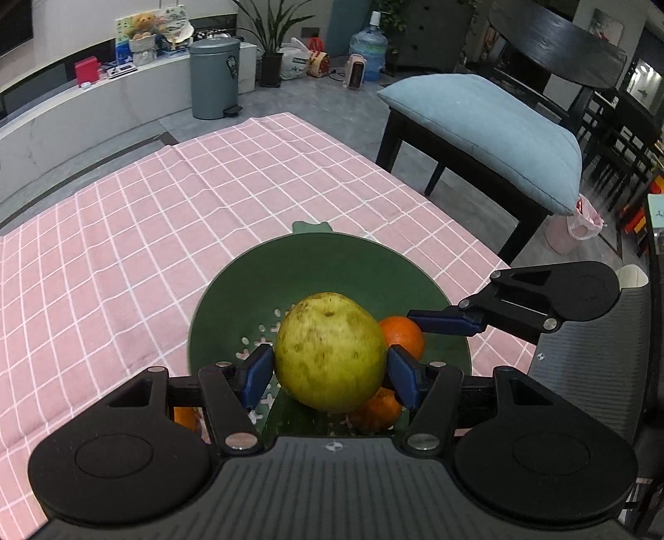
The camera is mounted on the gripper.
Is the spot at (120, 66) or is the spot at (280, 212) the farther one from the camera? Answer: The spot at (120, 66)
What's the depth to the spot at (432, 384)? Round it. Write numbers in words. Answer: Ten centimetres
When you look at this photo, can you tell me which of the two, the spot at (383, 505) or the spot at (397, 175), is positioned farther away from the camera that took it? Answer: The spot at (397, 175)
